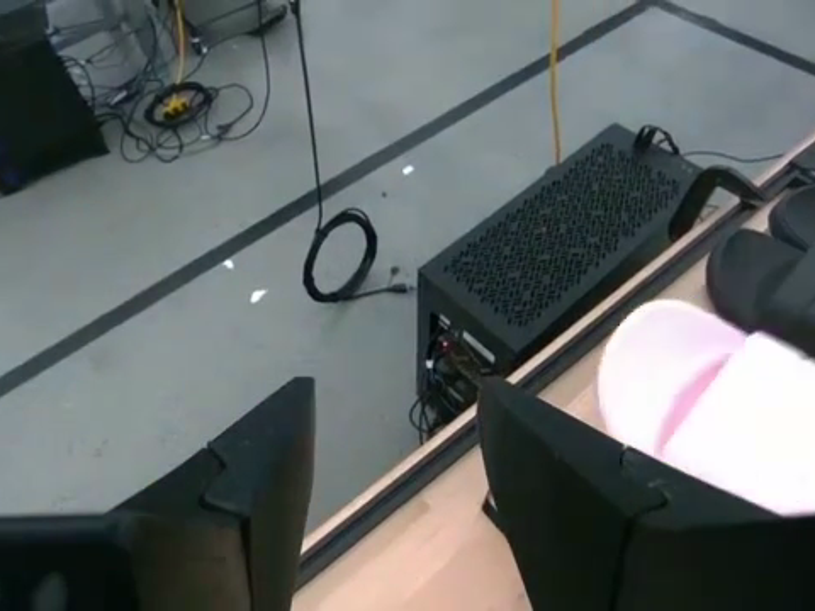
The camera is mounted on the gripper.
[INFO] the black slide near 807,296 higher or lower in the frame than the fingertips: higher
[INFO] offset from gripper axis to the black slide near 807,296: 32.1 cm right, 7.0 cm down
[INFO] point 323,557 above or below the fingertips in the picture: below
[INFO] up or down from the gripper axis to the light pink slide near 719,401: down
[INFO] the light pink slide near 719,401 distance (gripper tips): 24.4 cm
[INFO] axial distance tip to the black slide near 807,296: 28.0 cm
